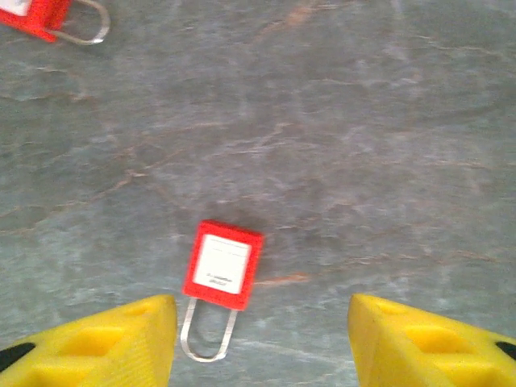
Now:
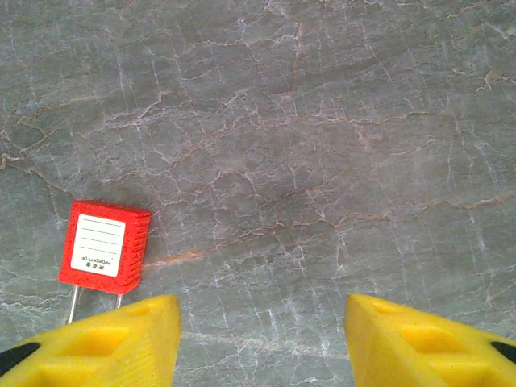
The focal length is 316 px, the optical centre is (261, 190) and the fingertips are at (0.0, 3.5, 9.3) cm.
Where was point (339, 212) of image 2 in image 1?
[443, 249]
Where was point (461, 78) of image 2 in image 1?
out of view
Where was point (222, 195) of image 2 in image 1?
[331, 224]
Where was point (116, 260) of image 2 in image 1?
[238, 278]
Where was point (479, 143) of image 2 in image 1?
out of view
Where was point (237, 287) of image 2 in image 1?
[340, 311]
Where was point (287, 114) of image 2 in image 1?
[400, 153]
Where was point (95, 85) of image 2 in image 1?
[218, 112]
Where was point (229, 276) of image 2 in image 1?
[333, 300]
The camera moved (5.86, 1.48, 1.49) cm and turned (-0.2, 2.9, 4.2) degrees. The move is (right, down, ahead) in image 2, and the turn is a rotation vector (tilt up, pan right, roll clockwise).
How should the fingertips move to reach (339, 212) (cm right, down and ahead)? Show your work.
In image 1: (443, 249)
Lens distortion: small
Corrected for the turn = (443, 249) rotated by (0.2, -2.9, -4.2) degrees = (426, 234)
Parallax in x = 426 - 339 = 87 px
Pixels from centre = 426 - 261 = 165 px
Depth = (focal length * move right - pixels from centre * move ahead) / parallax = (316 * 5.86 - 165 * 1.49) / 87 = (1851.76 - 245.85) / 87 = 1605.91 / 87 = 18.5 cm
Right of the camera = (x - centre x) * depth / focal length = (339 - 261) * 18.5 / 316 = 4.6 cm
Down from the camera = (y - centre y) * depth / focal length = (212 - 190) * 18.5 / 316 = 1.3 cm
Offset = (right, down, depth) - fingertips = (4.6, 1.3, 18.5) - (0.0, 3.5, 9.3) = (4.6, -2.2, 9.2) cm
Would the fingertips close on that exact spot? no
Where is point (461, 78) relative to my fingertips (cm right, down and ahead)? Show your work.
In image 1: out of view, so can't triangulate
Depth ~ 17.5 cm
Right of the camera ~ 11.2 cm
Down from the camera ~ -6.3 cm
Offset = (right, down, depth) - fingertips = (11.2, -6.3, 17.5) - (0.0, 3.5, 9.3) = (11.2, -9.8, 8.2) cm
Would the fingertips close on that exact spot? no
